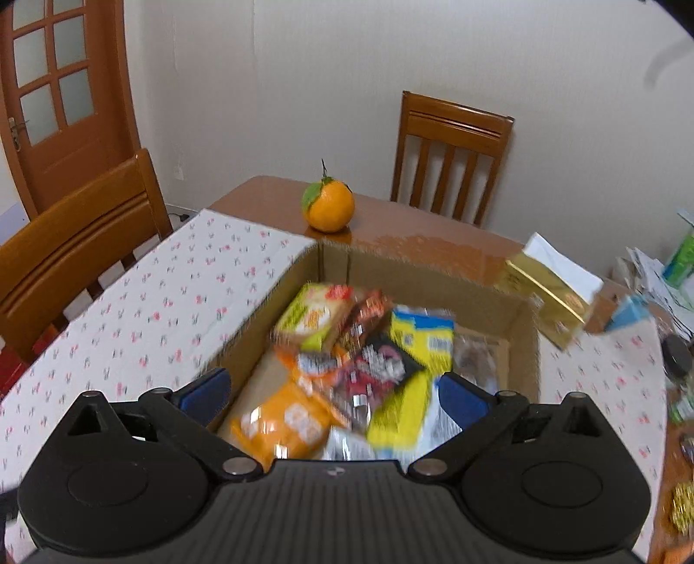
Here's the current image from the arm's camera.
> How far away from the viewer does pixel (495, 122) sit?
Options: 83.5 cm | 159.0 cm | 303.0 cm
83.5 cm
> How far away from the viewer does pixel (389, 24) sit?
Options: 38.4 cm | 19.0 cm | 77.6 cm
77.6 cm
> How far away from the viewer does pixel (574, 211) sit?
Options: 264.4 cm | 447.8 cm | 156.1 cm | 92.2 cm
92.2 cm
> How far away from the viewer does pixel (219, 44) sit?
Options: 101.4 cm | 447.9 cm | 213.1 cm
101.4 cm
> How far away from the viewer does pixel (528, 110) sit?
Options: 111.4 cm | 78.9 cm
78.9 cm
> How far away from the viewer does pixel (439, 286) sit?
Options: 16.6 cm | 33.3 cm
33.3 cm
